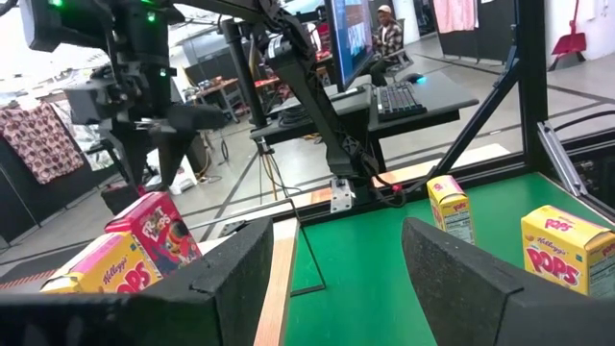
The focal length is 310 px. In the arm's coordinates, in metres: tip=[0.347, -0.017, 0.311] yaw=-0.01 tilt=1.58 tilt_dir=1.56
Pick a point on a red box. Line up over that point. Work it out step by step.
Red box: at (150, 219)
Where the gripper would land: below the picture
Gap right in the picture ≈ -0.231 m
Gap up in the picture ≈ 0.239 m
Picture right, in the arm's axes = (cos(yaw), sin(yaw)) = (cos(-0.01), sin(-0.01)) = (1.000, -0.010)
Picture up, in the arm's axes = (-sin(yaw), cos(yaw)) = (0.010, 1.000)
Move = gap right * picture right + gap up * picture up = -0.231 * (1.000, -0.010) + 0.239 * (0.010, 1.000) = (-0.229, 0.241) m
Goal = tip + move = (0.347, -0.017) + (-0.229, 0.241) = (0.118, 0.224) m
Length of the move = sqrt((-0.229)^2 + 0.241^2) = 0.332 m
Lined up already (within 0.02 m)? 0.332 >= 0.02, so no
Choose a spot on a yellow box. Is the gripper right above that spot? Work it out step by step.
Yellow box: at (569, 244)
Where the gripper would land: below the picture
Gap right in the picture ≈ 0.207 m
Gap up in the picture ≈ 0.175 m
Picture right, in the arm's axes = (cos(yaw), sin(yaw)) = (cos(-0.01), sin(-0.01)) = (1.000, -0.010)
Picture up, in the arm's axes = (-sin(yaw), cos(yaw)) = (0.010, 1.000)
Move = gap right * picture right + gap up * picture up = 0.207 * (1.000, -0.010) + 0.175 * (0.010, 1.000) = (0.209, 0.173) m
Goal = tip + move = (0.347, -0.017) + (0.209, 0.173) = (0.556, 0.156) m
Length of the move = sqrt(0.209^2 + 0.173^2) = 0.271 m
Lined up (within 0.02 m)? 0.271 >= 0.02, so no
